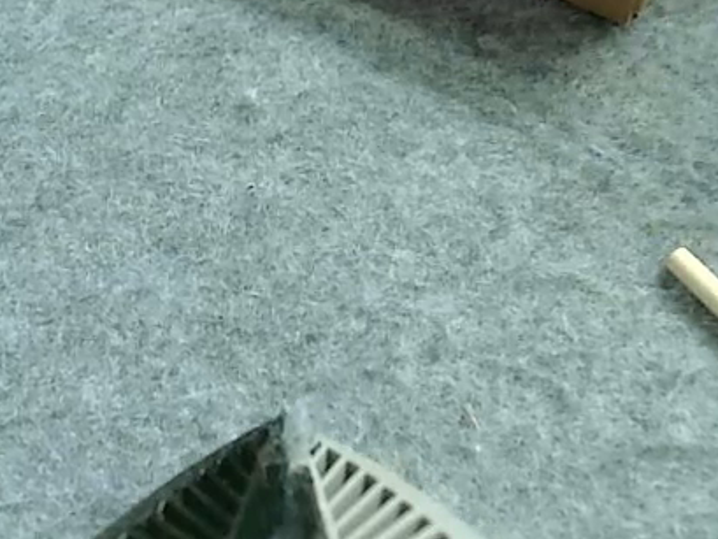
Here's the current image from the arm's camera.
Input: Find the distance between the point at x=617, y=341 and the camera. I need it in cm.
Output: The point at x=617, y=341 is at a depth of 17.5 centimetres.
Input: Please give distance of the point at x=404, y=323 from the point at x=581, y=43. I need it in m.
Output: The distance of the point at x=404, y=323 from the point at x=581, y=43 is about 0.090 metres.
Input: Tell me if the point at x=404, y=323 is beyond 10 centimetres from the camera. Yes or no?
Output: Yes.
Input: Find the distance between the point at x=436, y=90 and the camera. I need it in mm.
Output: The distance from the camera to the point at x=436, y=90 is 208 millimetres.
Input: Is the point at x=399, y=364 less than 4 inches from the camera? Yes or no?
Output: No.
